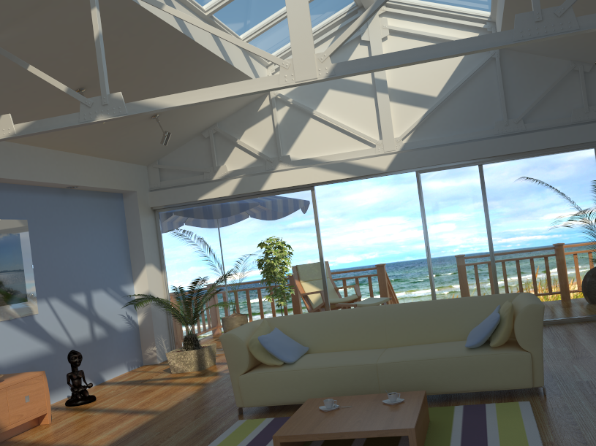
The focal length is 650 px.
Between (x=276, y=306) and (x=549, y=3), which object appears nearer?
(x=549, y=3)

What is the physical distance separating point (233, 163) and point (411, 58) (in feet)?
15.8

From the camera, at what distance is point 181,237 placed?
8590mm

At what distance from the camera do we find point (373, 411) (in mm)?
3844

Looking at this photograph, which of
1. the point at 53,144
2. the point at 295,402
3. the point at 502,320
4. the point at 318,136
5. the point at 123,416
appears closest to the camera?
the point at 502,320

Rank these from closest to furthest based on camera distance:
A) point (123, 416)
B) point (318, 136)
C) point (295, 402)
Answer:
point (295, 402) → point (123, 416) → point (318, 136)

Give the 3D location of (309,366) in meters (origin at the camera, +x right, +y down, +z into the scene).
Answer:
(0.09, 1.08, 4.86)

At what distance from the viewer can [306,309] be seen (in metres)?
8.13

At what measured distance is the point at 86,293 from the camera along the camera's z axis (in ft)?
24.0

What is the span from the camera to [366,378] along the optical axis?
470cm

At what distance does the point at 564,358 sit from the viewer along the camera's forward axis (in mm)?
5481

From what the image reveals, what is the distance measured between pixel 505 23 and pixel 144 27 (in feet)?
11.8

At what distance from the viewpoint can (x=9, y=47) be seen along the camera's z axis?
15.7ft

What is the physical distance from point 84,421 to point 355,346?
238 centimetres

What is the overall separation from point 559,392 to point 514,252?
3.14 metres

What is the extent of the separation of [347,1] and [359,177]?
6.82ft

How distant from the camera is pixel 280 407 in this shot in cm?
511

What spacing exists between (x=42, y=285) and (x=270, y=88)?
151 inches

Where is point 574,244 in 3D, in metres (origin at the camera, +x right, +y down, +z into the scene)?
(3.14, 0.24, 7.24)

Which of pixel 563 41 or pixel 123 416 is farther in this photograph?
pixel 563 41

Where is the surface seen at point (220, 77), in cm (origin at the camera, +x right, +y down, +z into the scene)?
(-84, -158, 709)

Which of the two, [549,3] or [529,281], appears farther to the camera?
[529,281]

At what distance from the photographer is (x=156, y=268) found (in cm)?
852
